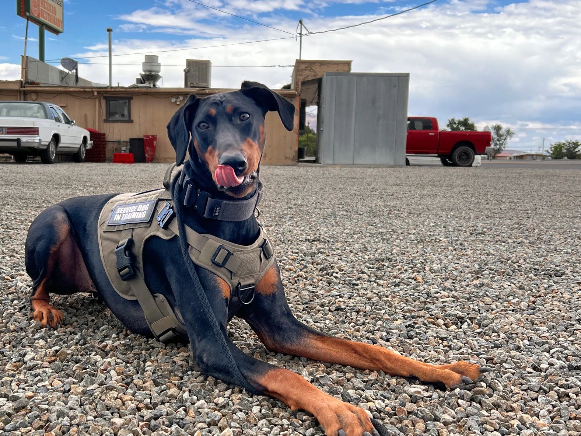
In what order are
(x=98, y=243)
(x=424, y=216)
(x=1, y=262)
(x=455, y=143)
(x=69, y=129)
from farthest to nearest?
1. (x=455, y=143)
2. (x=69, y=129)
3. (x=424, y=216)
4. (x=1, y=262)
5. (x=98, y=243)

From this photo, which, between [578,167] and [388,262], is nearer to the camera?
[388,262]

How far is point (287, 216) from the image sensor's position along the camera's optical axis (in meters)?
6.57

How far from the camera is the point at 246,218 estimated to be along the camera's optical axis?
2121mm

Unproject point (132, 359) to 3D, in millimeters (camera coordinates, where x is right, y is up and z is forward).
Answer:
(-631, -566, 2247)

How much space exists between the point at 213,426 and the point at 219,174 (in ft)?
2.69

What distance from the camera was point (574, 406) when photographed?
2039 mm

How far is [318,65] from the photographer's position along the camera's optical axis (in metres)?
27.0

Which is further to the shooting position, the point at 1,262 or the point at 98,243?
the point at 1,262

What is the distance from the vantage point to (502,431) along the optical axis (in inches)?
72.4

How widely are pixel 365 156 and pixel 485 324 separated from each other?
17.8m

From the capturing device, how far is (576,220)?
6950mm

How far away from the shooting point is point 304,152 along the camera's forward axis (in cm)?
2258

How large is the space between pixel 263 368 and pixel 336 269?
2149 mm

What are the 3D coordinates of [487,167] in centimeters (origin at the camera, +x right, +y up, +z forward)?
(670, 171, 2054)

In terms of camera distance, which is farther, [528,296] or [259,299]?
[528,296]

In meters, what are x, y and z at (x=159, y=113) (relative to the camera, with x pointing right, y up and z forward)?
(-4.54, 3.60, 19.65)

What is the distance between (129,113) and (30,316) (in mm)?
18012

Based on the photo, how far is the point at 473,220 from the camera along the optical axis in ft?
22.3

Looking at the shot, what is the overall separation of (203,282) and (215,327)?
0.17 metres

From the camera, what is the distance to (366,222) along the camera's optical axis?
20.7 feet

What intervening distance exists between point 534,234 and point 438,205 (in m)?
2.44

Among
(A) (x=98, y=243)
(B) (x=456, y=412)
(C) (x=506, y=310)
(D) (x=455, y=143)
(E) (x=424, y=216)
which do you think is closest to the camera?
(B) (x=456, y=412)
